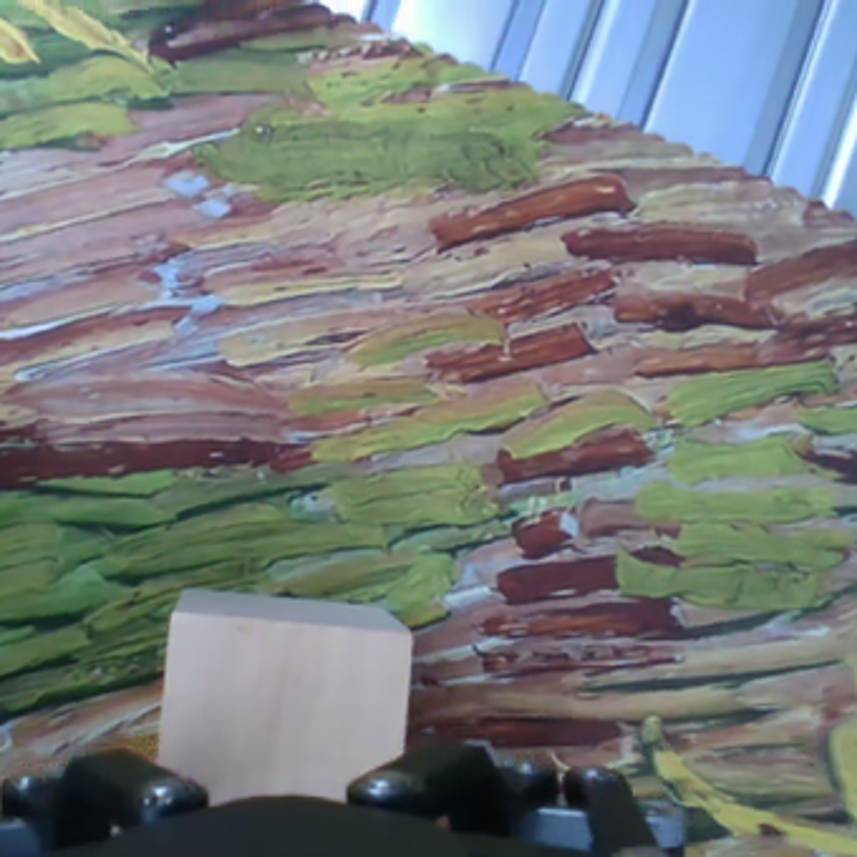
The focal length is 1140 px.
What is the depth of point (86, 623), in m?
0.329
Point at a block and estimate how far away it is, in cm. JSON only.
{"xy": [286, 666], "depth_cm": 27.8}
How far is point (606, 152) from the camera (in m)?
0.335
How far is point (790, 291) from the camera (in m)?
0.336
